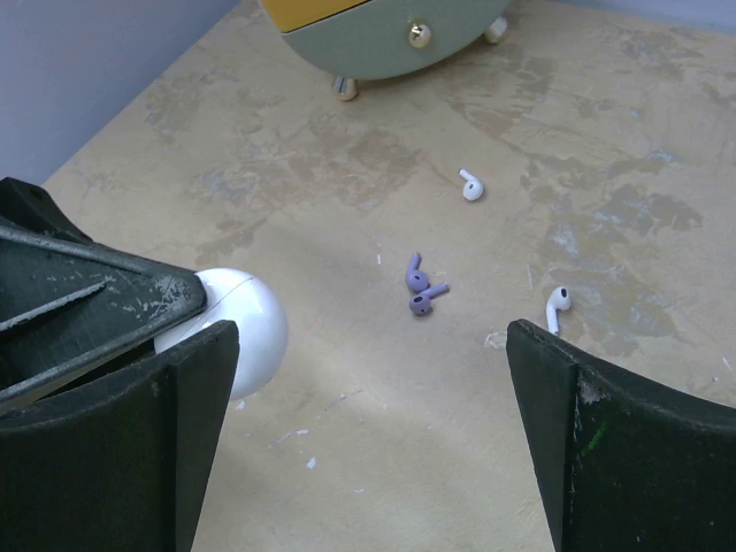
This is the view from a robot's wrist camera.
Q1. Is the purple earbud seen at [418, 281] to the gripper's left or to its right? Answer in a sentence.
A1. With the gripper as reference, the purple earbud seen at [418, 281] sits to the right.

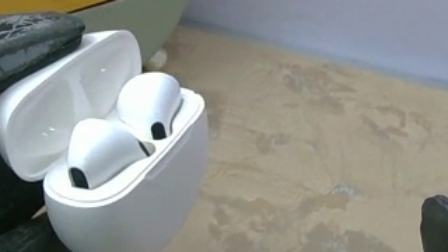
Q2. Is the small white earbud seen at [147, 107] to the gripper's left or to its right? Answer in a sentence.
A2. With the gripper as reference, the small white earbud seen at [147, 107] sits to the left.

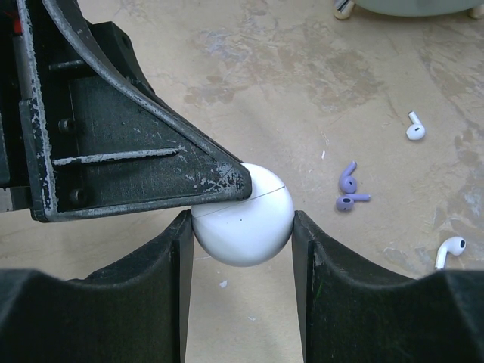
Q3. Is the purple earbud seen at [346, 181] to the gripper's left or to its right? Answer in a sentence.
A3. With the gripper as reference, the purple earbud seen at [346, 181] sits to the right.

